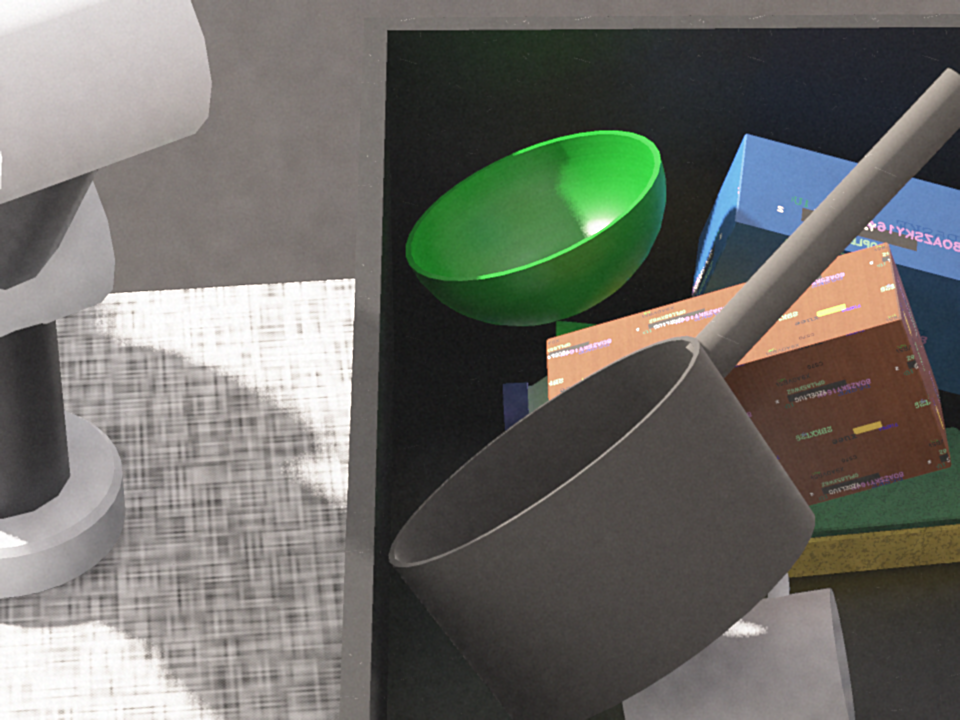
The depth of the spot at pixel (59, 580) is 6.2 ft.
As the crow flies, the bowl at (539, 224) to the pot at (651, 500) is 1.3 ft.
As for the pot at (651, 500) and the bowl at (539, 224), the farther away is the bowl.
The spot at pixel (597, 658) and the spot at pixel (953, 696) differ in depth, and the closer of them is the spot at pixel (597, 658).
